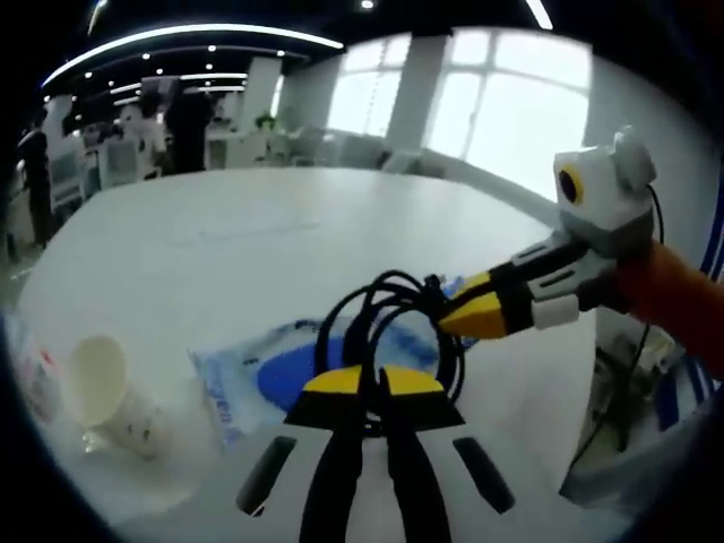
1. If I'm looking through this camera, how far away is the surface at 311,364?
20 centimeters
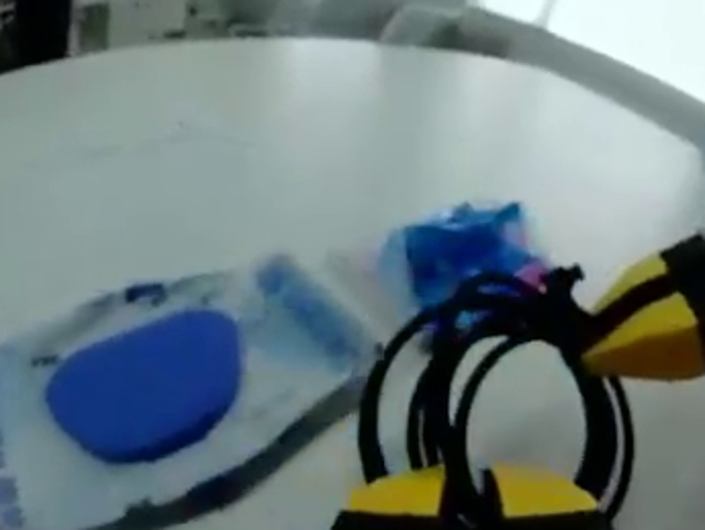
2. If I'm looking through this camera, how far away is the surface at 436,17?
131 centimeters
